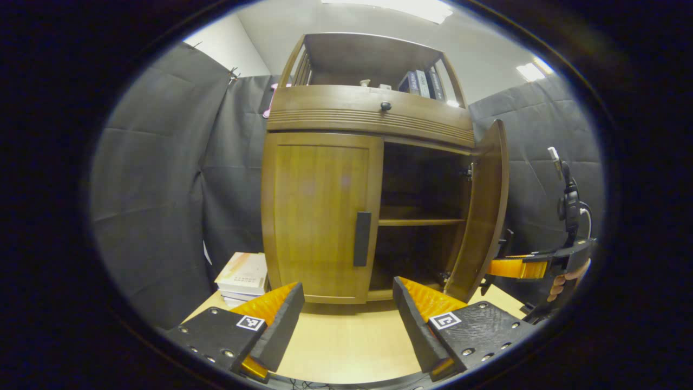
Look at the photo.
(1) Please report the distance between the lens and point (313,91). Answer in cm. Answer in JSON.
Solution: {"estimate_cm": 37.7}
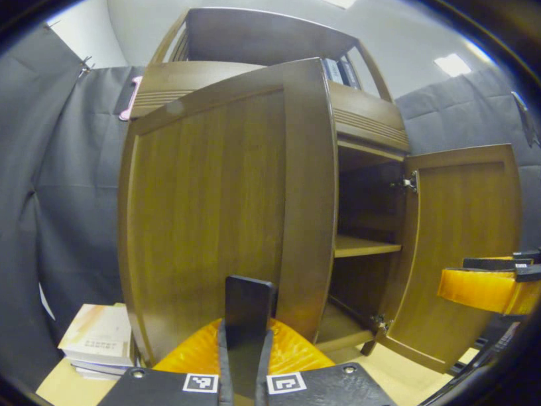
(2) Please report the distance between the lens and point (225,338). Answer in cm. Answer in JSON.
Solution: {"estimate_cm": 9.7}
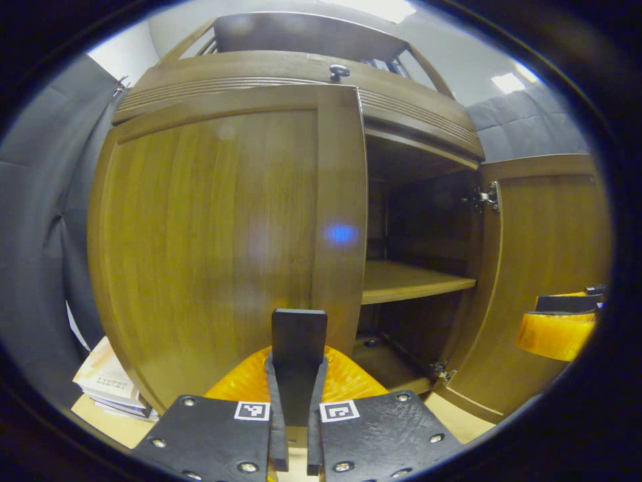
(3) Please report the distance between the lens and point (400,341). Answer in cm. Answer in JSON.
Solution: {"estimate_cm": 52.3}
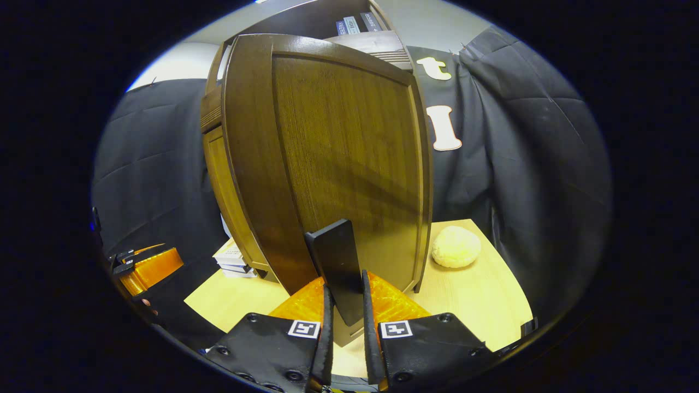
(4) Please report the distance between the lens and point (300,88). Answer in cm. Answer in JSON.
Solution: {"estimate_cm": 8.1}
